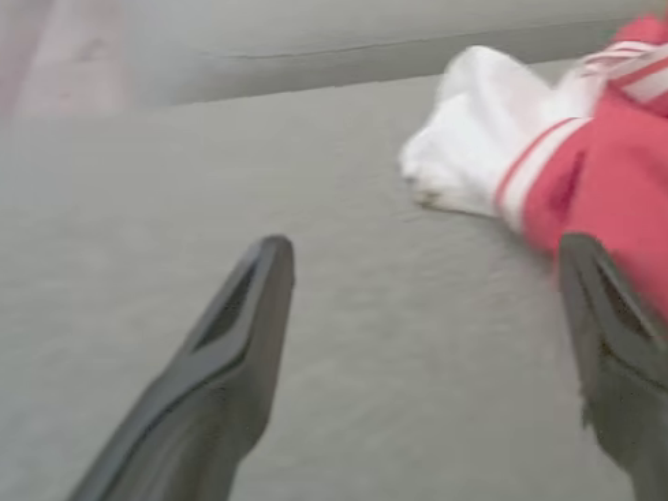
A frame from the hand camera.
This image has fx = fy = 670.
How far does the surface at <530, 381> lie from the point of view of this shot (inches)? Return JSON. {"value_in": 7.6}
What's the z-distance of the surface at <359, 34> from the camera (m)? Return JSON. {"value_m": 0.575}
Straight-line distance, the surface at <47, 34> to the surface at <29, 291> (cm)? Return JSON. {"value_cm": 153.2}
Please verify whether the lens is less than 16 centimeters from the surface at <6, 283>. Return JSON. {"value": false}
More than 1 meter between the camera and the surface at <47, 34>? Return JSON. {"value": true}
